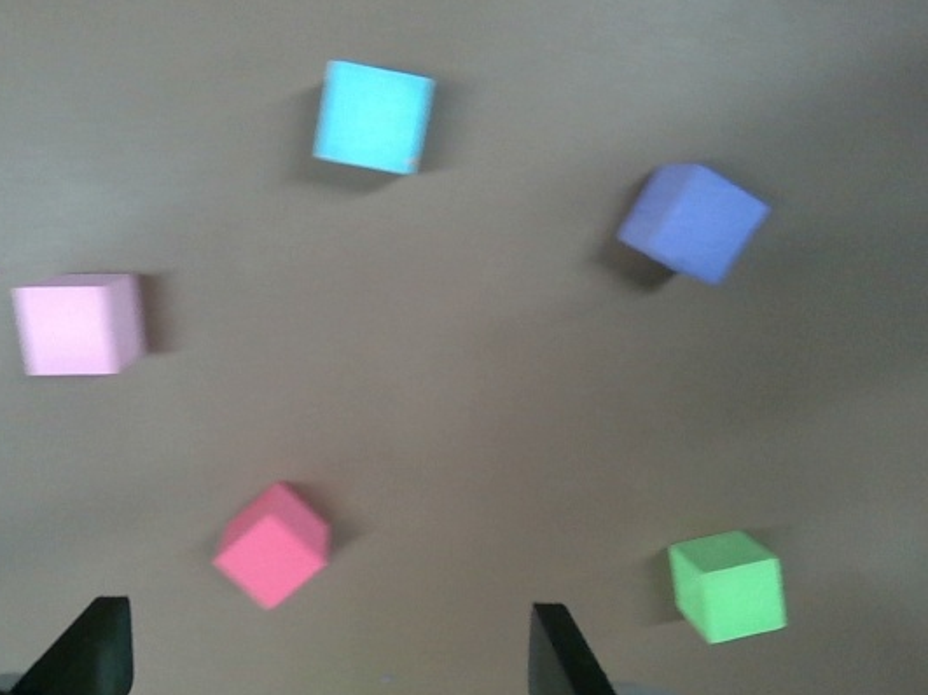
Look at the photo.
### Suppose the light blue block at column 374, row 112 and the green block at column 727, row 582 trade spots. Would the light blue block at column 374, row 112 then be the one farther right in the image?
yes

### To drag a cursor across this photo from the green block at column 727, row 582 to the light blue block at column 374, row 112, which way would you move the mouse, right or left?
left

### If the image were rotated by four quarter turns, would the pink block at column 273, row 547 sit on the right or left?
left

